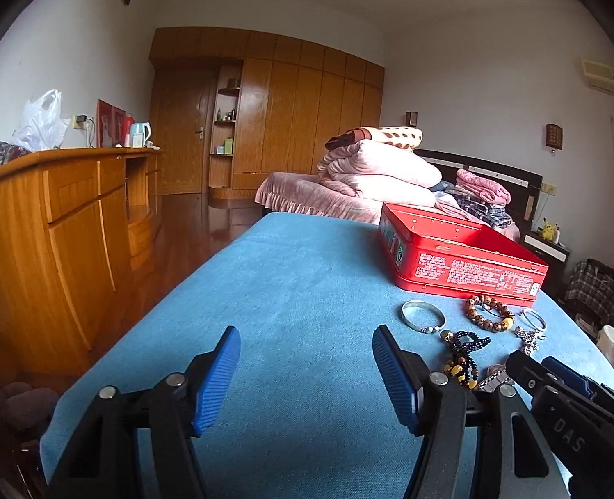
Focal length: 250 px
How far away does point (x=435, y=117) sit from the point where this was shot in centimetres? 272.5 centimeters
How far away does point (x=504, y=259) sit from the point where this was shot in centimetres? 24.5 centimeters
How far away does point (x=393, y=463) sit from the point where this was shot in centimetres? 9.0 centimeters
